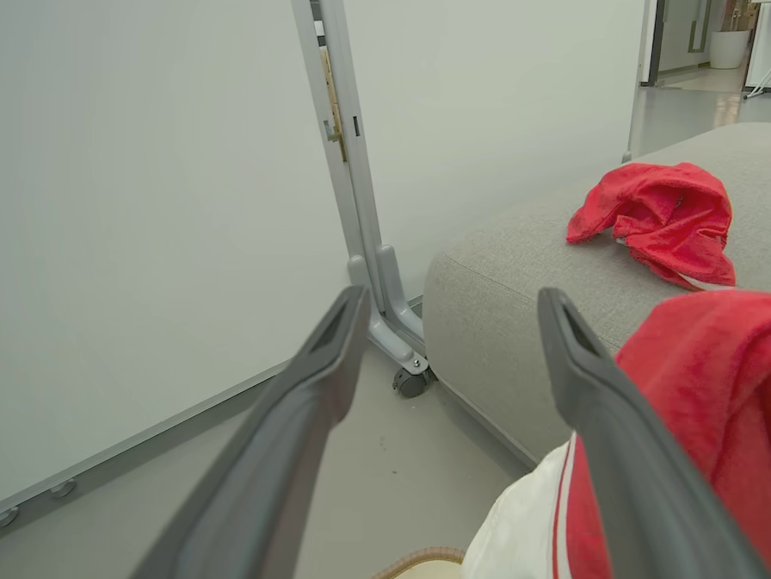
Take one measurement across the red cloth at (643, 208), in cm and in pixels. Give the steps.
Physical span ≈ 16.2 cm
Edges: (593, 188), (725, 241)
Span in the image = √((725 − 593)² + (241 − 188)²) = 142 px
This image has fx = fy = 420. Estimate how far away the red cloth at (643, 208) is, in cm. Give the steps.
Distance from the camera = focal length × physical span ÷ span in the image = 420 × 16.2 ÷ 142 = 47.9 cm
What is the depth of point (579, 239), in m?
0.545
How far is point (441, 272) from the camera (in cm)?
63.2
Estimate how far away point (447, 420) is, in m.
0.767
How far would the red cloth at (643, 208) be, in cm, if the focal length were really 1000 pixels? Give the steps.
Distance from the camera = focal length × physical span ÷ span in the image = 1000 × 16.2 ÷ 142 = 114.1 cm
